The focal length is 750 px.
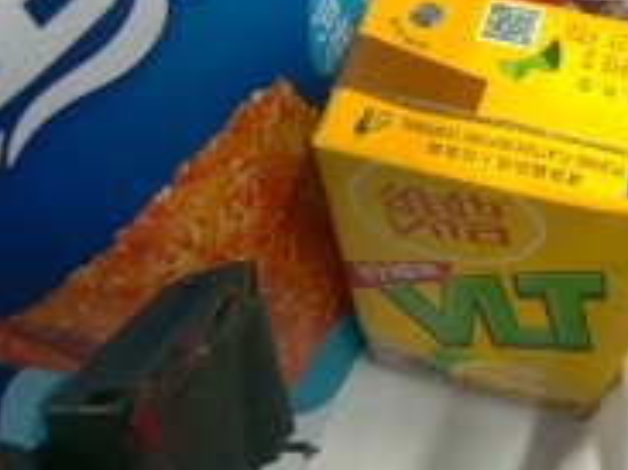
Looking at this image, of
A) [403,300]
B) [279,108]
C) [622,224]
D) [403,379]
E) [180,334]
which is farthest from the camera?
[403,379]

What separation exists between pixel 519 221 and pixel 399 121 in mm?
25

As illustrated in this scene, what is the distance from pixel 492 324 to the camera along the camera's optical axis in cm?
15.7

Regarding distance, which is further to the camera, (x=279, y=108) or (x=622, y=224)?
(x=279, y=108)

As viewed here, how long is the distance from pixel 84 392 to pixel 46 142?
0.140 feet

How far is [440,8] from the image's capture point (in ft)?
0.422

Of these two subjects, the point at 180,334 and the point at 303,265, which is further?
the point at 303,265

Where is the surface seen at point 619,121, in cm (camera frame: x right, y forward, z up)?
(4.8, 11.4, 1.8)

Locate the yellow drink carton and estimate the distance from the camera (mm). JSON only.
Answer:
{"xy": [519, 200], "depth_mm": 114}

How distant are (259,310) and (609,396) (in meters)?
0.104

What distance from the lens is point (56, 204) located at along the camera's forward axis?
0.360 ft

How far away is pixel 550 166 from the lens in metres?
0.112

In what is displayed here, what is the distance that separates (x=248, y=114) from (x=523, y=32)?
0.048m

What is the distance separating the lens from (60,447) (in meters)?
0.071

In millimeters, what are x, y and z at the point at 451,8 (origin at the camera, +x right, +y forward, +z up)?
(24, 128, 39)

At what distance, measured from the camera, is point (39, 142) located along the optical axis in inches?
4.05

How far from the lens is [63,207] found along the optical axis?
0.364ft

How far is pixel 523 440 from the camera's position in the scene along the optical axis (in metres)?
0.193
